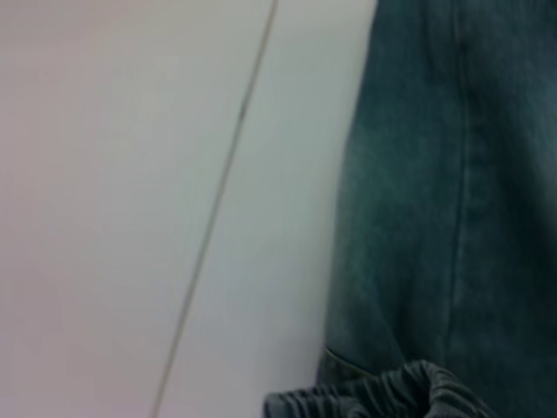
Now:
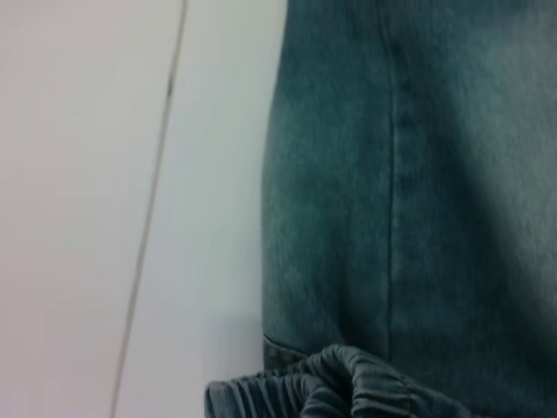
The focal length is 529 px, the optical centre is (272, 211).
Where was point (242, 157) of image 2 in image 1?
[306, 179]
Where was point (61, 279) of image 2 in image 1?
[115, 280]
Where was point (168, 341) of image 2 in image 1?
[219, 349]
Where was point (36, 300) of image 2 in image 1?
[88, 298]
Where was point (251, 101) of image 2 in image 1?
[319, 127]
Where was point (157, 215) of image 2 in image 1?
[216, 227]
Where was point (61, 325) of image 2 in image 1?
[111, 324]
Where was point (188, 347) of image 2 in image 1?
[239, 356]
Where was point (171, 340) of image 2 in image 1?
[222, 348]
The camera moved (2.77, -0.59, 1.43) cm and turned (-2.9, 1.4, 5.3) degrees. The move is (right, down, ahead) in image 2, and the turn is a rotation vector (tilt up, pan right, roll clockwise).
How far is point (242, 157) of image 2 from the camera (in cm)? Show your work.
Match in image 1: (306, 179)
Lens distortion: small
Without the rotation = (306, 179) rotated by (2.9, -1.4, -5.3) degrees = (289, 150)
Disparity in x = 289 - 242 = 47 px
Pixels from centre = 289 - 272 = 17 px
Depth = (focal length · move right - pixels from centre · move ahead) / disparity = (529 · 2.77 - 17 · 1.43) / 47 = (1465.33 - 24.31) / 47 = 1441.02 / 47 = 30.7 cm
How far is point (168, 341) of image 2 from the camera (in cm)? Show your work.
Match in image 1: (219, 349)
Lens distortion: small
Without the rotation = (219, 349) rotated by (2.9, -1.4, -5.3) degrees = (218, 326)
Disparity in x = 218 - 168 = 50 px
Pixels from centre = 218 - 272 = -54 px
Depth = (focal length · move right - pixels from centre · move ahead) / disparity = (529 · 2.77 - (-54) · 1.43) / 50 = (1465.33 - (-77.22)) / 50 = 1542.55 / 50 = 30.9 cm
